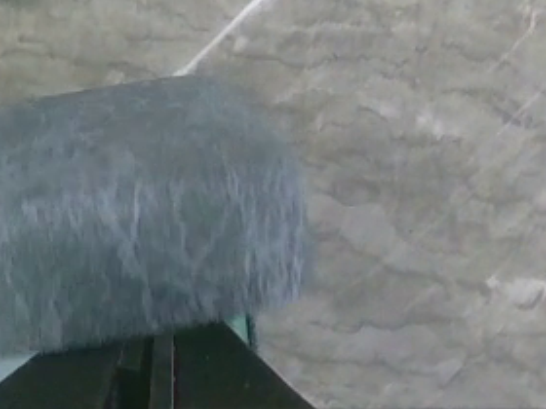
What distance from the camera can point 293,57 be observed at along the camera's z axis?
0.576 feet

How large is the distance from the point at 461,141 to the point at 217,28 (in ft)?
0.198

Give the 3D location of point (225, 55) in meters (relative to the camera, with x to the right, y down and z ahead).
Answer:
(-0.010, -0.031, 0.172)

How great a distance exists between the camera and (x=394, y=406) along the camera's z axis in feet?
0.683

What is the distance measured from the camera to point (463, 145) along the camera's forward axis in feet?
0.627

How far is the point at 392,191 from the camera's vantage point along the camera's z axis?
0.190 metres

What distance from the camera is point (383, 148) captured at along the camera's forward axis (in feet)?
0.613

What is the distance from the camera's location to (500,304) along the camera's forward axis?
206 mm

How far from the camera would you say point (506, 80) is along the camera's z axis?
7.42 inches

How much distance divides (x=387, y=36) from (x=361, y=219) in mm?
41

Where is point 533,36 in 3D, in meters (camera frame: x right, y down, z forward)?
(0.056, -0.037, 0.187)

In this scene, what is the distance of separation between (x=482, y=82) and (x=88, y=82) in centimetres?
8.5

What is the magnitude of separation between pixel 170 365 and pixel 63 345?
1.2cm

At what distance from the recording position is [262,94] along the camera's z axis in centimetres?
17.6

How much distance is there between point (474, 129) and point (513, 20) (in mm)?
25

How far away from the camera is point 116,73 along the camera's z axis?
168mm

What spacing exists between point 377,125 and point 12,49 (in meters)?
0.078

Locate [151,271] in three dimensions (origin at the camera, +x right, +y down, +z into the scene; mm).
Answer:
(-14, 7, 93)
